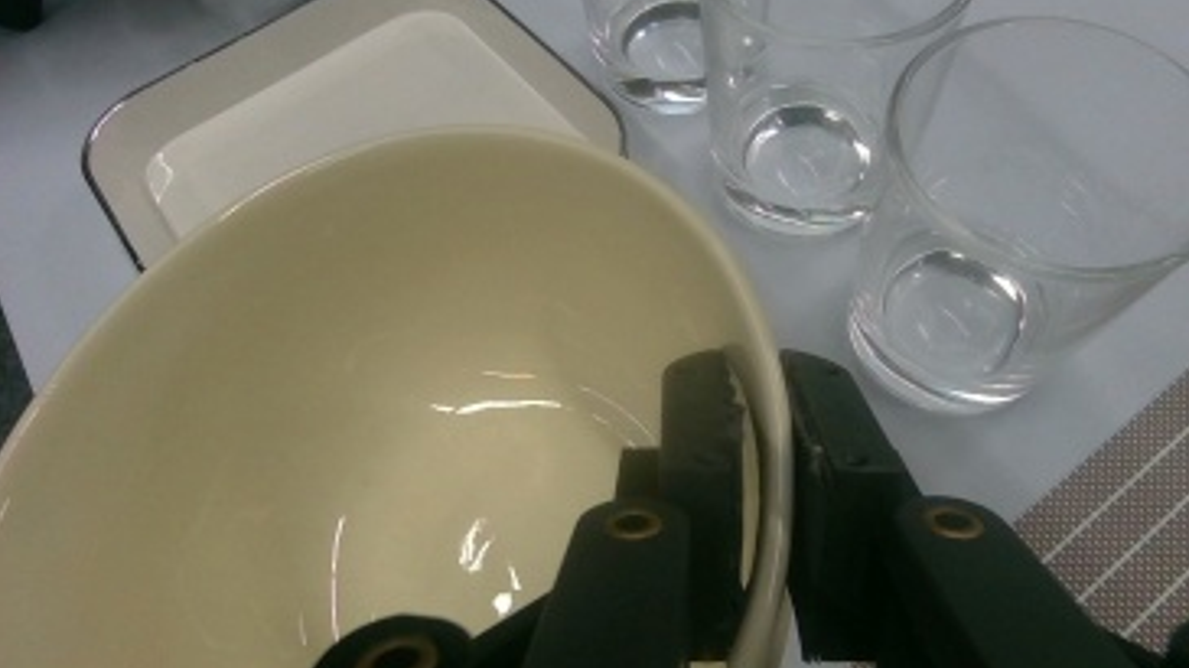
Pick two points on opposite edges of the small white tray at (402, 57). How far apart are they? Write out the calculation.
Physical size: about 16.3 cm
Edge pixels: (86, 160), (545, 50)
Size in the image = sqrt((545 - 86)^2 + (160 - 50)^2) = 472 px
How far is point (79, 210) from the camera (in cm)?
26.0
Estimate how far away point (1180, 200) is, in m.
0.15
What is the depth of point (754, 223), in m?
0.24
